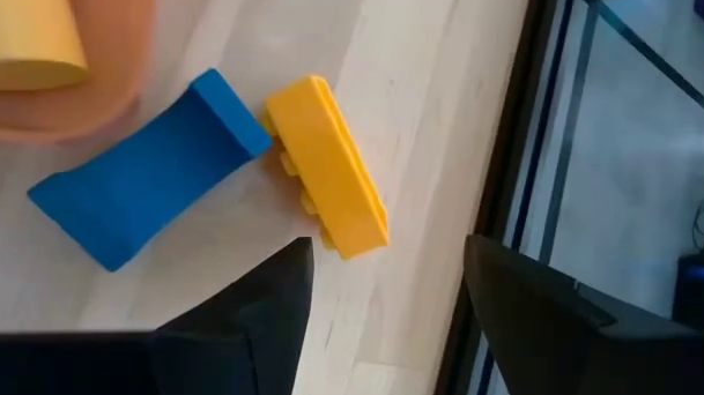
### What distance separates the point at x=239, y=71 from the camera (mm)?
150 millimetres from the camera.

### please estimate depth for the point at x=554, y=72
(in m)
The camera is 0.212 metres from the point at x=554, y=72.

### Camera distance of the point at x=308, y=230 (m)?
I'd say 0.164 metres.

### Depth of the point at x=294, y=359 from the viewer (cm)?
Close to 8.7 centimetres.

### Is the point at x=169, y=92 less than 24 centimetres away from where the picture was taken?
Yes.

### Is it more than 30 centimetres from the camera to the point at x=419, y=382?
No.

